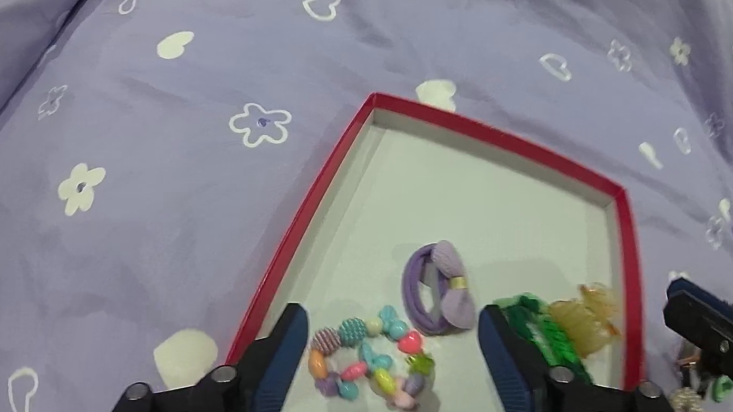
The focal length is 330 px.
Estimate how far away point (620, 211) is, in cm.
21.1
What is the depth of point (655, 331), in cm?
18.4
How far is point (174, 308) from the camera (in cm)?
13.7
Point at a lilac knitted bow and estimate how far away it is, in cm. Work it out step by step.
Pixel: (455, 300)
Endpoints: (403, 299), (466, 282)
Apparent size = √((466 − 403)² + (299 − 282)²) = 65 px
True size ≈ 3.5 cm
Depth = focal length × true size / apparent size = 330 × 3.5 / 65 = 17.8 cm
